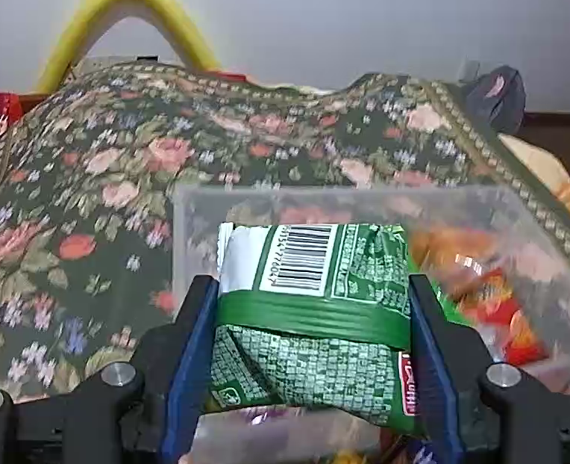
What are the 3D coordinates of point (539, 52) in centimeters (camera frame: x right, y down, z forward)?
(109.6, -74.6, 164.6)

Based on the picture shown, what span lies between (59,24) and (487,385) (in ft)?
4.751

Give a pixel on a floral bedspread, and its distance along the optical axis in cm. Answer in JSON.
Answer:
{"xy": [74, 240], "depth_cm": 33.1}

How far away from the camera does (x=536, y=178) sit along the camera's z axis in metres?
0.479

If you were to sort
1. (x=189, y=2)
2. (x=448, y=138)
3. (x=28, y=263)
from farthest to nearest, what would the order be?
(x=189, y=2) → (x=448, y=138) → (x=28, y=263)

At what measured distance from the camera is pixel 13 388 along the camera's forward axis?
23.6cm

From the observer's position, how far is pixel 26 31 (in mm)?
1138

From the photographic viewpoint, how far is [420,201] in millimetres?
320

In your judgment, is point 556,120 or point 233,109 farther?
point 556,120

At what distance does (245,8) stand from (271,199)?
119.1 cm

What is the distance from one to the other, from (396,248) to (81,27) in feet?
4.482

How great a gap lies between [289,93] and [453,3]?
3.524ft

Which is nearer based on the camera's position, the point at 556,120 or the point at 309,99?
the point at 309,99

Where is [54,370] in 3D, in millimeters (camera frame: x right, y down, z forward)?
(-145, 91, 255)

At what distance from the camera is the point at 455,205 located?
1.082 feet

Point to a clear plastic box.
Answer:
(351, 202)

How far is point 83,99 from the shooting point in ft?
1.748

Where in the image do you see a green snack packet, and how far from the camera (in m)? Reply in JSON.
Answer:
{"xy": [320, 323], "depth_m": 0.101}

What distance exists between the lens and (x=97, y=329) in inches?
11.00

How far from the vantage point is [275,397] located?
10.1 cm
